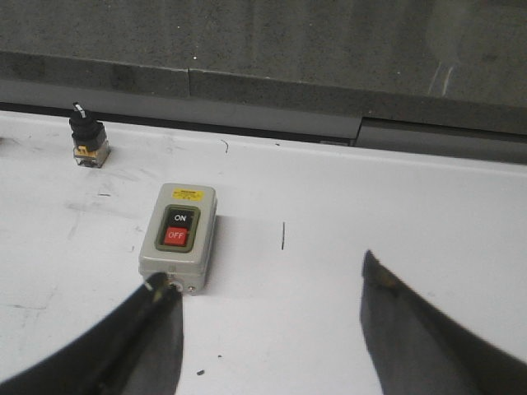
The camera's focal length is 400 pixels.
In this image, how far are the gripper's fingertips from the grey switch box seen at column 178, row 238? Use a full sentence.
The Euclidean distance from the gripper fingertips to the grey switch box seen at column 178, row 238 is 25.7 cm.
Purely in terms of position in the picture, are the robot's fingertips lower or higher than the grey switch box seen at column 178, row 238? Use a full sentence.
In the picture, the robot's fingertips appear lower than the grey switch box seen at column 178, row 238.
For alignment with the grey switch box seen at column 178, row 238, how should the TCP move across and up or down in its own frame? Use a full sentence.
Move the gripper 7.8 cm to the left and 9.8 cm down.
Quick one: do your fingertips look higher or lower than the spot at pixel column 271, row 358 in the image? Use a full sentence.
The fingertips are higher in the image.
